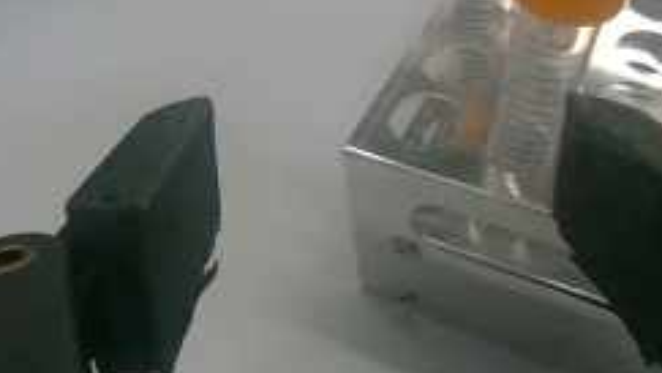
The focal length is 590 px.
Of the point at (592, 349) and the point at (303, 205), the camera is closer to the point at (592, 349).
From the viewpoint of this photo, the point at (459, 349) is 189 millimetres away.
The image puts the point at (96, 93) at a depth of 282 millimetres.
